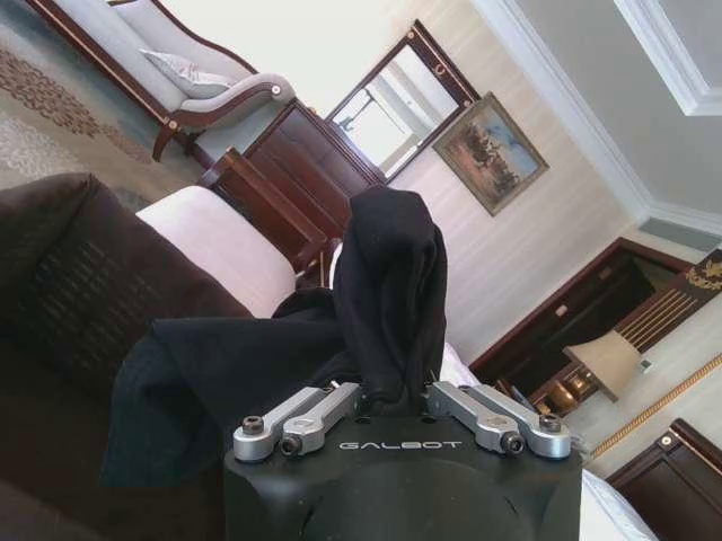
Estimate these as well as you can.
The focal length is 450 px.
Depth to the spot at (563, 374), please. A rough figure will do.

3.0 metres

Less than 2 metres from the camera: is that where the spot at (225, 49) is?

No

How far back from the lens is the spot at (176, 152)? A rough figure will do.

3.0 metres

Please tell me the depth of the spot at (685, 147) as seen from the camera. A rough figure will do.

2.9 metres

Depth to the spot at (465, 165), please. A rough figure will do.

3.6 metres

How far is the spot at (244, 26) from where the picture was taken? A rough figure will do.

3.1 metres

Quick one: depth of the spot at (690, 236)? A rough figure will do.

3.3 metres

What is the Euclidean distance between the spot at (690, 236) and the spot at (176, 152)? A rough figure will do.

3.8 metres

